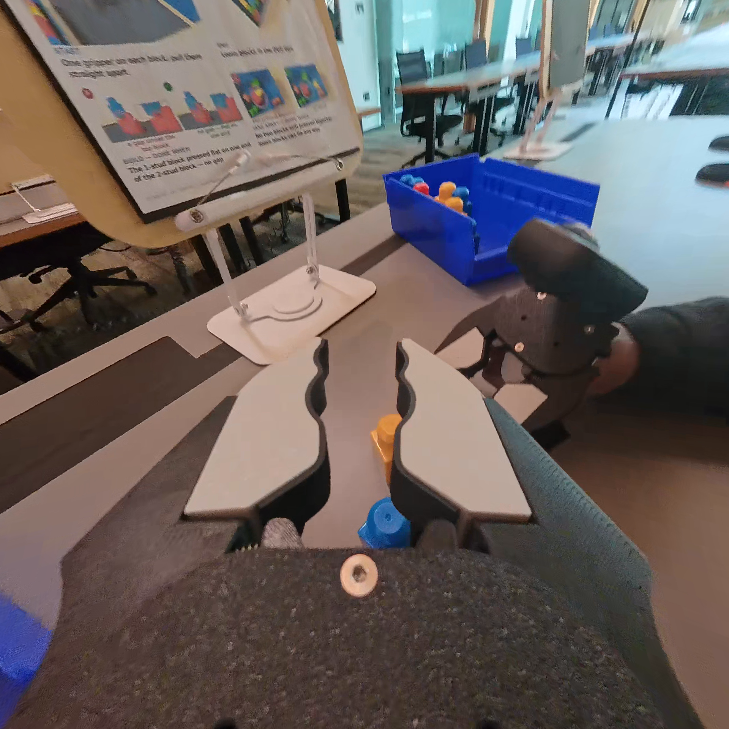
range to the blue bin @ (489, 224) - 0.618 meters
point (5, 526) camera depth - 0.263 meters
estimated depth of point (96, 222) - 0.258 meters
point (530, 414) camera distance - 0.210 meters
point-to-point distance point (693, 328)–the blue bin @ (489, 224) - 0.459 meters
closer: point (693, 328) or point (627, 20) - point (693, 328)
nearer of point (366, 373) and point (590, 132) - point (366, 373)
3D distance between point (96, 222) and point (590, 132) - 1.594 meters
